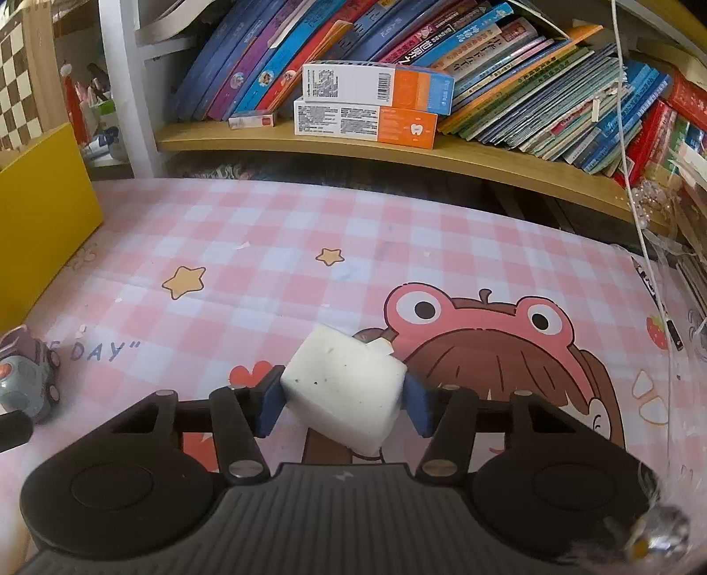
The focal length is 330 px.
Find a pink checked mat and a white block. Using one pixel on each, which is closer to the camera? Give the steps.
Pink checked mat: pixel (398, 248), depth ≈ 25.3 cm
White block: pixel (347, 392), depth ≈ 12.7 cm
Depths: 12.7 < 25.3
Closer: white block
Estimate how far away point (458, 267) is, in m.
0.240
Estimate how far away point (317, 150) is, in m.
0.318
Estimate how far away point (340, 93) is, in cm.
27.9
